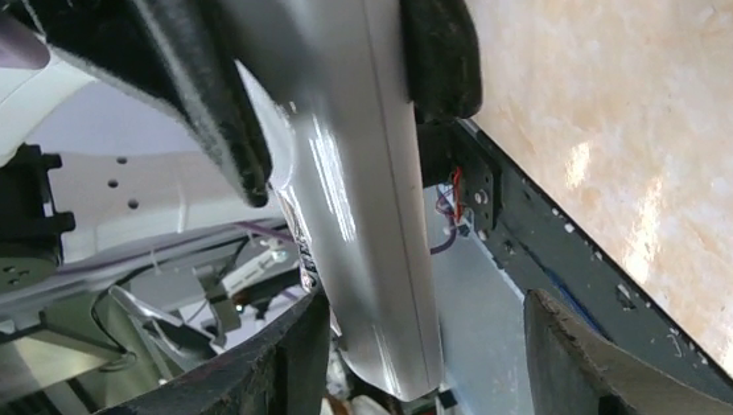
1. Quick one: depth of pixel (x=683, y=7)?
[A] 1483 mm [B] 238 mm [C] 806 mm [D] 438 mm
B
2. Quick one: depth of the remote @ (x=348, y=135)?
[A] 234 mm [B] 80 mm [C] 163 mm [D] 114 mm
B
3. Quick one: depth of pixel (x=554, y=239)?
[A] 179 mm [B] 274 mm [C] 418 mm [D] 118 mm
C
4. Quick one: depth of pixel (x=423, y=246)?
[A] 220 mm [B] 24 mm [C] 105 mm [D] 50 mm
C
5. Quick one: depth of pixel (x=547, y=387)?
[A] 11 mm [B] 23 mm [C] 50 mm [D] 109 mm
D
